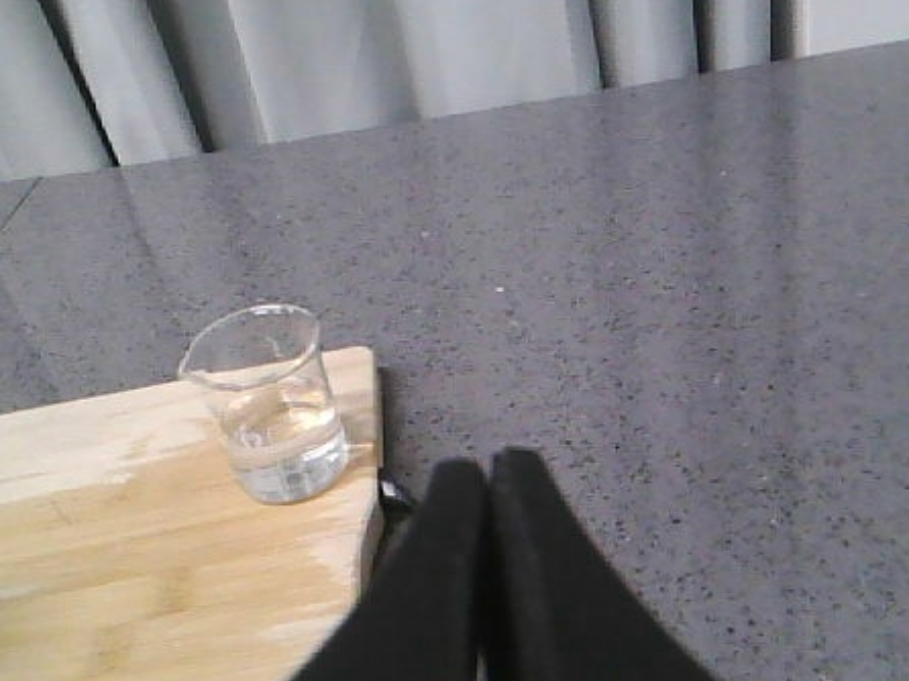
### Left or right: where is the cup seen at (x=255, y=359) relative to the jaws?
left

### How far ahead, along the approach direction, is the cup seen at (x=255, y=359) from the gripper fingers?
238 mm

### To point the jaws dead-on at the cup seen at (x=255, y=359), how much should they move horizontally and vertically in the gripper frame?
left by 87 mm, down by 96 mm

